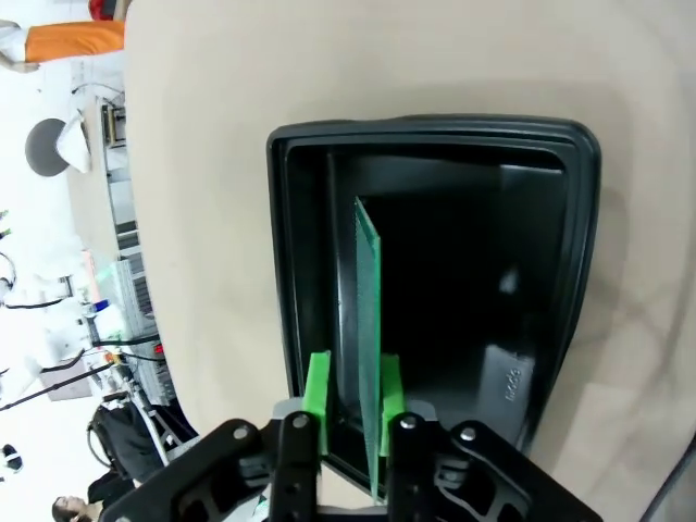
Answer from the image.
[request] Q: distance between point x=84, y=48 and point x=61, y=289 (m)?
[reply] 1.35 m
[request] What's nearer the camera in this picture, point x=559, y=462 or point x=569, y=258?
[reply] point x=569, y=258
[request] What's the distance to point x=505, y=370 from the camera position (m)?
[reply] 0.15 m
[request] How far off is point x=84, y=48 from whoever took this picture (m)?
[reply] 1.45 m
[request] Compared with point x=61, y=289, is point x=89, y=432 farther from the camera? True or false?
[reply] false
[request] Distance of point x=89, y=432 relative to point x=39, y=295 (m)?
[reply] 0.93 m
